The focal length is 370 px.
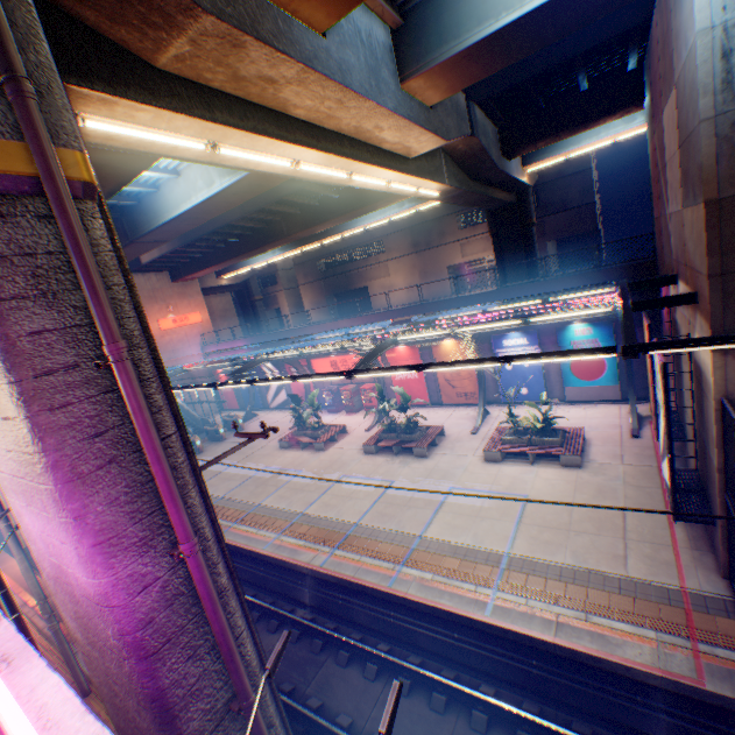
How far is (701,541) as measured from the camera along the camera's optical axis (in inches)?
414

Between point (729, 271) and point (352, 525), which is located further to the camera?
point (352, 525)

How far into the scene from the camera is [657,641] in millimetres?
8318

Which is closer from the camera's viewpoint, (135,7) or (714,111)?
(135,7)

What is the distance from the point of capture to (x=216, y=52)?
232 inches

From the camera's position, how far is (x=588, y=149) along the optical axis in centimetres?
2200

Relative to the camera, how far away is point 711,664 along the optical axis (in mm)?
7666

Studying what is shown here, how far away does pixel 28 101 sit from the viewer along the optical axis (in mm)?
3658

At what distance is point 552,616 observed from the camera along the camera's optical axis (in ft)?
30.9

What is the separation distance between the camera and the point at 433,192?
16.9 metres

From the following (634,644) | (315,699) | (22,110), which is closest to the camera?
(22,110)

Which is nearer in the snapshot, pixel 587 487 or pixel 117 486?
pixel 117 486

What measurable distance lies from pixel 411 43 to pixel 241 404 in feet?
111

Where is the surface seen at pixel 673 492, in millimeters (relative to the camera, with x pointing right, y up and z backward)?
(8040, -3268, -9799)

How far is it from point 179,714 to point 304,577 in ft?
31.1

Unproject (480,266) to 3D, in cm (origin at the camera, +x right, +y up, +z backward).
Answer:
(1268, 1138, -4181)

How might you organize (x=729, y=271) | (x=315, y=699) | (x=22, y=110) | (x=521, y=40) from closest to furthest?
(x=22, y=110) → (x=729, y=271) → (x=521, y=40) → (x=315, y=699)

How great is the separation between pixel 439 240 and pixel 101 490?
1719 inches

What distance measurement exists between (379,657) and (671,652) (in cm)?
701

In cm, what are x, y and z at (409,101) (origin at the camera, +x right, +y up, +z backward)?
(116, 737, -1032)

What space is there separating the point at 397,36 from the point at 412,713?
1704 centimetres

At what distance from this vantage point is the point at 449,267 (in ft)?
144

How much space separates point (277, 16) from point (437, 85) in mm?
5706
